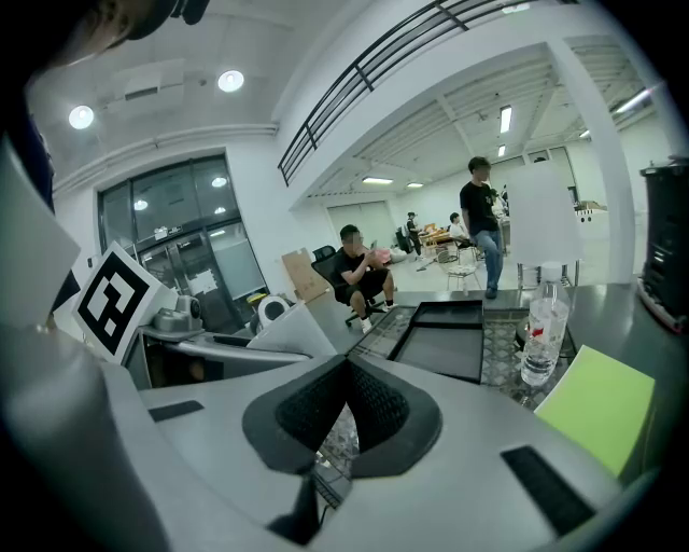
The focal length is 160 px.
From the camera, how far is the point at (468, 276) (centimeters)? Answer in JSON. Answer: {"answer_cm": 229.2}
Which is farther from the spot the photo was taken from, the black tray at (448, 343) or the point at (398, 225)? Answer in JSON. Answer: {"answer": "point at (398, 225)"}
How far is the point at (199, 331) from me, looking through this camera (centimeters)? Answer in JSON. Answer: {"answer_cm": 12.2}
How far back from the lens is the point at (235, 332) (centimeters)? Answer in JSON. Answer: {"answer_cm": 315.9}
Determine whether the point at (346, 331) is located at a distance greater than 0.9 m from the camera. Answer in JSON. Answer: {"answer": true}
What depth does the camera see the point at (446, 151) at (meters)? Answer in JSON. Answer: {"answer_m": 3.107}
